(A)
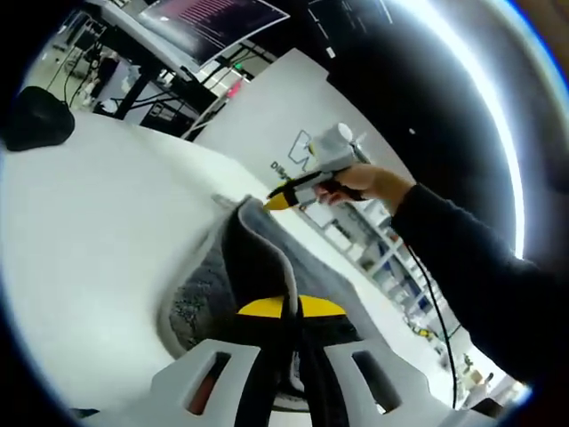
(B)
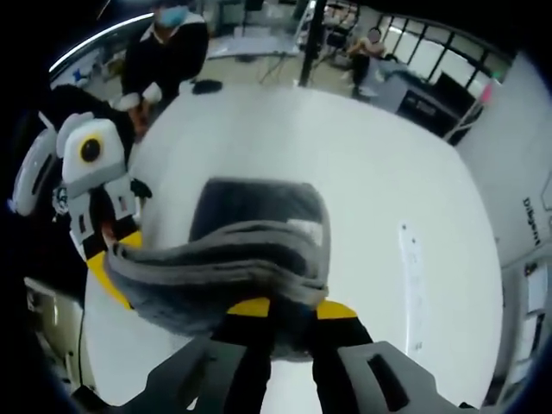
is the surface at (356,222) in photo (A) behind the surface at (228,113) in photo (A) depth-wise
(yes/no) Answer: yes
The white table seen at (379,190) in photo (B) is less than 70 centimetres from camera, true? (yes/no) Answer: yes
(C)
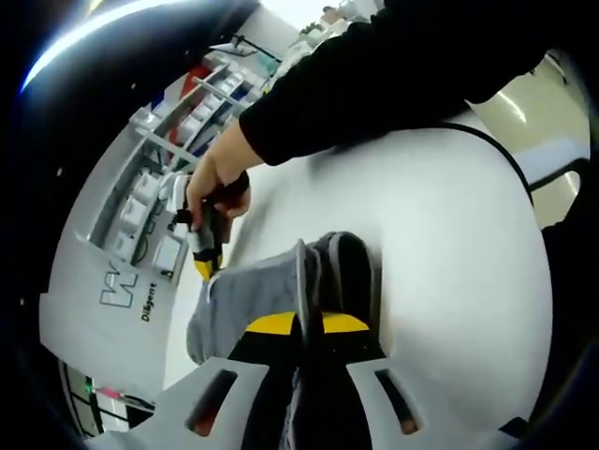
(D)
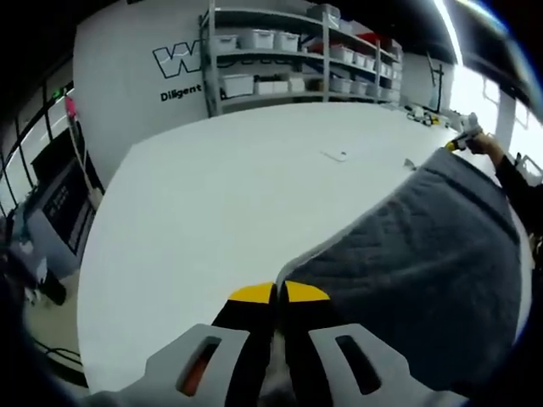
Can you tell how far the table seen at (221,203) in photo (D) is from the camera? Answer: 22 centimetres from the camera.
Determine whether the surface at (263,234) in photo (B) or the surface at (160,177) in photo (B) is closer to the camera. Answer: The surface at (263,234) in photo (B), it seems.
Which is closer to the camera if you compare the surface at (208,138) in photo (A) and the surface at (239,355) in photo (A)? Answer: The surface at (239,355) in photo (A) is closer to the camera.
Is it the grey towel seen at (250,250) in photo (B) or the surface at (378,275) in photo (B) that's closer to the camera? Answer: The grey towel seen at (250,250) in photo (B) is nearer the lens.
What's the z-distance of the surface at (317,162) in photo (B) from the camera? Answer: Roughly 33 centimetres from the viewpoint.
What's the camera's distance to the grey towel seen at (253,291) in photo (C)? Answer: Its depth is about 19 centimetres.
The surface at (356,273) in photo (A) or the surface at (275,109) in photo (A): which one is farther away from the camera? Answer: That's the surface at (275,109) in photo (A).
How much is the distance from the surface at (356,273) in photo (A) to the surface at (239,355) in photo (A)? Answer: It's about 106 centimetres.
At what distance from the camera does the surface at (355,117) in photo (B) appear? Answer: About 45 centimetres.
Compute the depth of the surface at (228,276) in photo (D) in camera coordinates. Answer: Roughly 14 centimetres from the viewpoint.
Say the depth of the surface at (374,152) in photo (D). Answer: That's 33 centimetres.
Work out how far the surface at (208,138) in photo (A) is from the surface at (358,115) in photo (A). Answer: 238 centimetres or so.
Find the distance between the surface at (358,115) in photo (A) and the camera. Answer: It's 263 centimetres away.
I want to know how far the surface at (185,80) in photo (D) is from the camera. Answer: About 165 centimetres.
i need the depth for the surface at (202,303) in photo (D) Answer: Roughly 12 centimetres from the viewpoint.
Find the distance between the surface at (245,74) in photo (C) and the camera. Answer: About 348 centimetres from the camera.
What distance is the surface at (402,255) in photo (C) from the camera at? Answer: Roughly 12 centimetres from the viewpoint.
